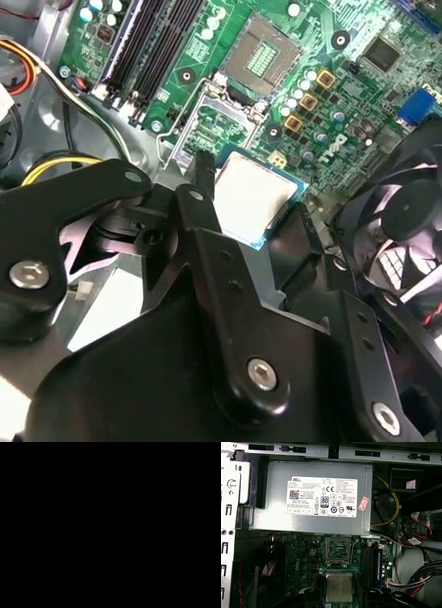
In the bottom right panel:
* **longest extent of the grey power supply at (318, 494):** 117 mm
* **the grey power supply at (318, 494) or the open socket at (338, 550) farther away:** the open socket
* **the cpu at (339, 586) z-depth:** 149 mm
* **gripper opening for the grey power supply at (318, 494):** 79 mm
